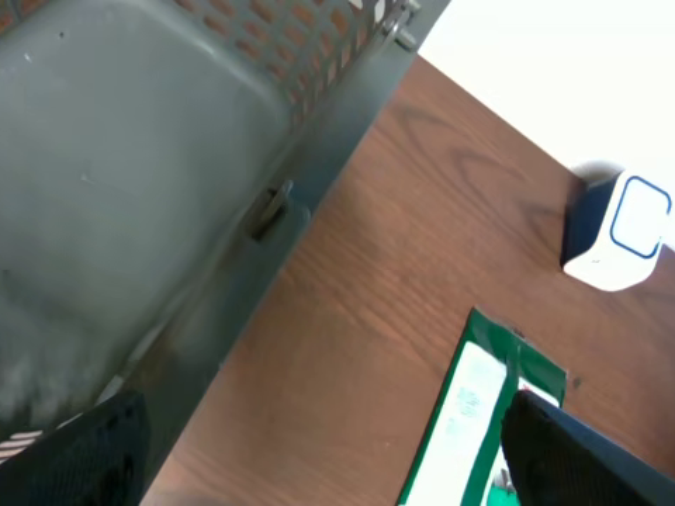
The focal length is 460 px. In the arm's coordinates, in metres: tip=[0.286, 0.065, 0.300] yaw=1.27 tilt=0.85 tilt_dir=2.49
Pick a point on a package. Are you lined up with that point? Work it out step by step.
Package: pixel (457, 477)
Spot straight below the gripper: (183, 409)
Offset right in the picture ≈ 0.253 m
Offset up in the picture ≈ -0.059 m
Picture right, in the arm's axes = (cos(yaw), sin(yaw)) = (cos(1.27), sin(1.27)) = (0.296, 0.955)
Picture up, in the arm's axes = (-sin(yaw), cos(yaw)) = (-0.955, 0.296)
Move = offset right × picture right + offset up × picture up = 0.253 × (0.296, 0.955) + (-0.059) × (-0.955, 0.296) = (0.131, 0.224) m
Goal = tip + move = (0.286, 0.065) + (0.131, 0.224) = (0.417, 0.289) m
Distance to move = √(0.131² + 0.224²) = 0.259 m
Lined up (within 0.02 m)? 0.259 ≥ 0.02, so no
